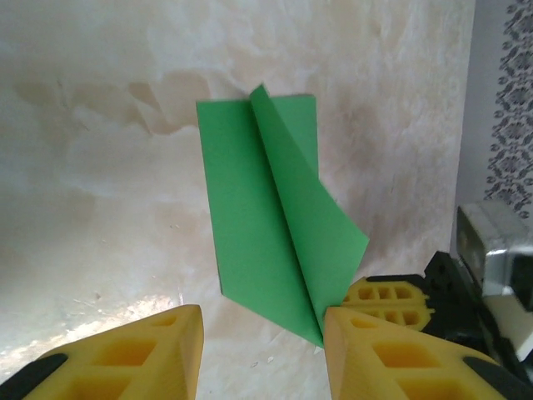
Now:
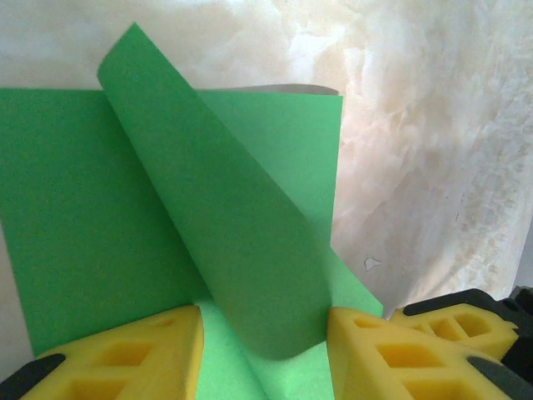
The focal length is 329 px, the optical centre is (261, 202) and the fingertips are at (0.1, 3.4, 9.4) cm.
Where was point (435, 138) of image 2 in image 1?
[371, 132]
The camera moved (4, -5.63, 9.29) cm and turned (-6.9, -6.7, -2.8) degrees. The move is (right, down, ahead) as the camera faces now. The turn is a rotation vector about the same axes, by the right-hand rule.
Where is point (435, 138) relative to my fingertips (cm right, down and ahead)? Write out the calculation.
Match in image 1: (371, 132)
Lens distortion: small
Without the rotation = (371, 132) rotated by (6.9, 6.7, 2.8) degrees = (425, 92)
Parallax in y = 92 - 138 = -46 px
Pixels from centre = 92 - 202 = -110 px
Depth = (focal length * move down - pixels from centre * move ahead) / parallax = (329 * (-5.63) - (-110) * 9.29) / (-46) = (-1852.27 - (-1021.9)) / (-46) = -830.37 / (-46) = 18.1 cm
Right of the camera: about 9.8 cm
Down from the camera: about -3.5 cm
Offset = (right, down, depth) - fingertips = (9.8, -3.5, 18.1) - (0.1, 3.4, 9.4) = (9.7, -6.9, 8.7) cm
Between the fingers? no
